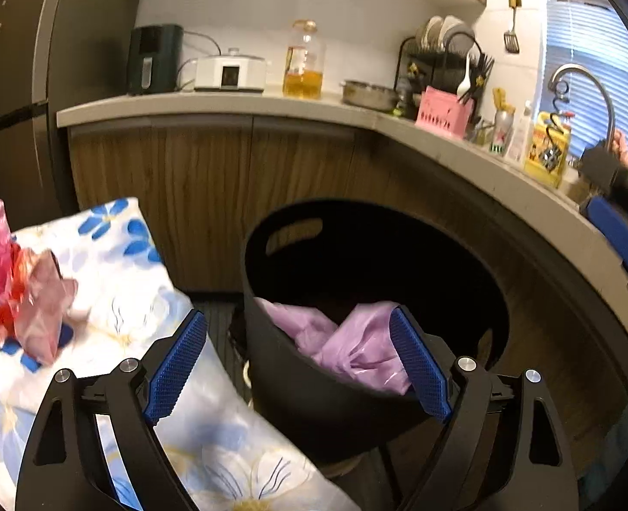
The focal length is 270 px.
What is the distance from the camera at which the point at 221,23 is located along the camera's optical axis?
0.766 metres

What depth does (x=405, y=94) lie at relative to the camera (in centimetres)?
108.0

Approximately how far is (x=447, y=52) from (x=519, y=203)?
906 millimetres

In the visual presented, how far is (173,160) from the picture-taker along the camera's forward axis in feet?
2.059

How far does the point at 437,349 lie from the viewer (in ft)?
0.274

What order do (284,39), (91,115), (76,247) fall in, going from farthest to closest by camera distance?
(284,39) → (91,115) → (76,247)

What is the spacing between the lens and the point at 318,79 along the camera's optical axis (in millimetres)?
864

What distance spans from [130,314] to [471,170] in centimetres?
48.2

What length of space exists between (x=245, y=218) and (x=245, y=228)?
0.125 feet

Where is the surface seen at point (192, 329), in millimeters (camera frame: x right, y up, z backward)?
(-50, -31, -98)

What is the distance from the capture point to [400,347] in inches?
4.14

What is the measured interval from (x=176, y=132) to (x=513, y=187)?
75.5 cm

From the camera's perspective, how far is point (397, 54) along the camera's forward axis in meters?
1.002

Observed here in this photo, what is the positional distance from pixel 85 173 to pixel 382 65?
136.4 cm

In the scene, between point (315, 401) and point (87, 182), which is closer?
point (315, 401)

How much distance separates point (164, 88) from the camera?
0.726 meters

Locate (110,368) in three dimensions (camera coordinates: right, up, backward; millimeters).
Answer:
(-154, -90, -143)

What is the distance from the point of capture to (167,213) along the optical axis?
0.717 m

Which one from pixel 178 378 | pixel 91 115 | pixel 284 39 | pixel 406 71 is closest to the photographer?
pixel 178 378

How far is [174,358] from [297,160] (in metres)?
0.706

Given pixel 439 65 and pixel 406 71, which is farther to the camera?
pixel 406 71

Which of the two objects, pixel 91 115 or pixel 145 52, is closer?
pixel 91 115

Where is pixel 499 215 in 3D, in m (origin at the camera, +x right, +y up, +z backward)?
(0.283, 0.056, -0.323)
